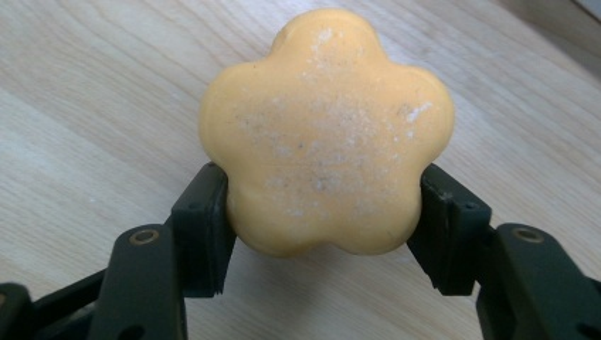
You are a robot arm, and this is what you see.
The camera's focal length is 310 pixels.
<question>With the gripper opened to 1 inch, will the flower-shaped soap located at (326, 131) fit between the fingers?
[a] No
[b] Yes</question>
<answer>a</answer>
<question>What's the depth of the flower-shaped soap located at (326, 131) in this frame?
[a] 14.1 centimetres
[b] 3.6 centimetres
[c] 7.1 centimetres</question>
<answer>c</answer>
